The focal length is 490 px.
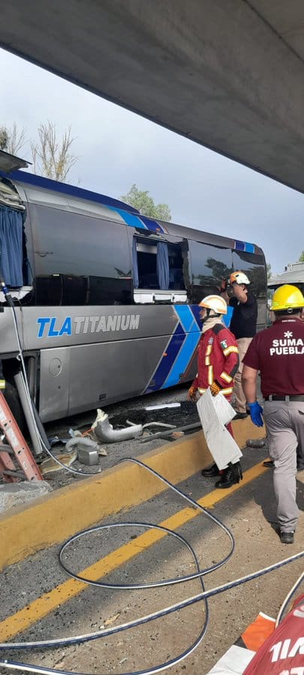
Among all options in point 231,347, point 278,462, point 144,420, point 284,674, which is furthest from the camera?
point 144,420

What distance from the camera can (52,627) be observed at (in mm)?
2572

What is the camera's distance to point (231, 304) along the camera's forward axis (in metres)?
7.59

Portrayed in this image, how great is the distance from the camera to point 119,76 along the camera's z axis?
199 inches

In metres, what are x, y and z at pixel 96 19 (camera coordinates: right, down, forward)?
(-0.46, -2.64, 4.06)

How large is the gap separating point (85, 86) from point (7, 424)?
365 cm

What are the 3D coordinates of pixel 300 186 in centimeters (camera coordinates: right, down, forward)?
(279, -284, 919)

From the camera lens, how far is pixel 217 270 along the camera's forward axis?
10289mm

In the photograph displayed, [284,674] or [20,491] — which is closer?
[284,674]

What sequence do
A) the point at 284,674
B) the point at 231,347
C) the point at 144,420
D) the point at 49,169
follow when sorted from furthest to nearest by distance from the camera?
the point at 49,169
the point at 144,420
the point at 231,347
the point at 284,674

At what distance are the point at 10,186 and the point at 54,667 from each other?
16.1 feet

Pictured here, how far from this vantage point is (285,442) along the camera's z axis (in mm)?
3732

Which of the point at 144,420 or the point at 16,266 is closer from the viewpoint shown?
the point at 16,266

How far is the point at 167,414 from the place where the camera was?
7758 mm

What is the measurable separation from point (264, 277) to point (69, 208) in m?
6.95

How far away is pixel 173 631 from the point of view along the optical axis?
2543 mm

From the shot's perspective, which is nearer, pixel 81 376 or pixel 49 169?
pixel 81 376

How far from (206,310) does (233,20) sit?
291 centimetres

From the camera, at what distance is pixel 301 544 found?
11.5 ft

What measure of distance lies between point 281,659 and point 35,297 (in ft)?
16.3

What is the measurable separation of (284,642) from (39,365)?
474cm

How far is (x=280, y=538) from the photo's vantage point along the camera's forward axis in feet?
11.7

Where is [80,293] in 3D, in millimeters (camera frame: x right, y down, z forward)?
(-956, -589, 6570)
